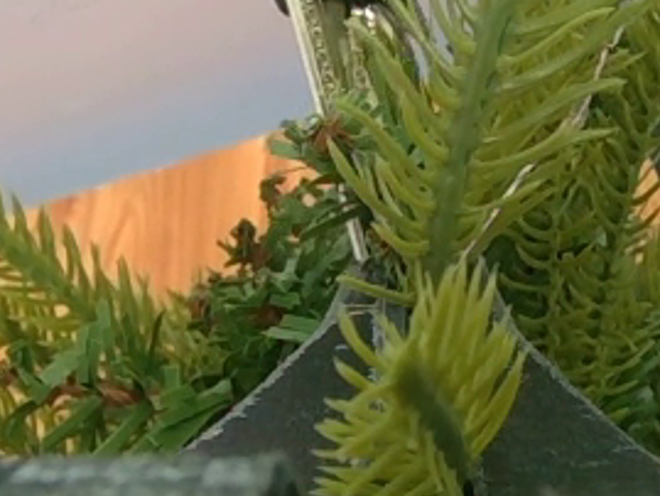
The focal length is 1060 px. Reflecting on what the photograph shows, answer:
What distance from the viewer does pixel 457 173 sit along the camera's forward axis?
0.334 ft

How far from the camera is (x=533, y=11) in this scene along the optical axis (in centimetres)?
9.8

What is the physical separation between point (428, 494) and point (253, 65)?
0.776 meters

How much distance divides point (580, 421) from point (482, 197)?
27mm

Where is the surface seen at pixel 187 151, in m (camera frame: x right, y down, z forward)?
(-0.115, -0.081, 0.882)

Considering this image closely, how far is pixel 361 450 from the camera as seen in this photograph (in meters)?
0.081

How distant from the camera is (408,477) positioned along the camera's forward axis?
76mm

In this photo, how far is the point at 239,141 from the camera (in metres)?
0.878

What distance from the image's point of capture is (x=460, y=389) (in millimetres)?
94

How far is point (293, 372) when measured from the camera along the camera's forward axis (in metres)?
0.099

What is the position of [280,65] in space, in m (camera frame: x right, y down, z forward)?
(-0.037, -0.144, 0.831)

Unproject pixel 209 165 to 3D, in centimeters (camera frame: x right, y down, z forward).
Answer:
(-8.9, -6.4, 81.5)

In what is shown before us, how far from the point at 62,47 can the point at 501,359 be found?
0.759 metres

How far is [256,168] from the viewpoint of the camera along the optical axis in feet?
2.604

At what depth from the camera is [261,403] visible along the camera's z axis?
9.3cm
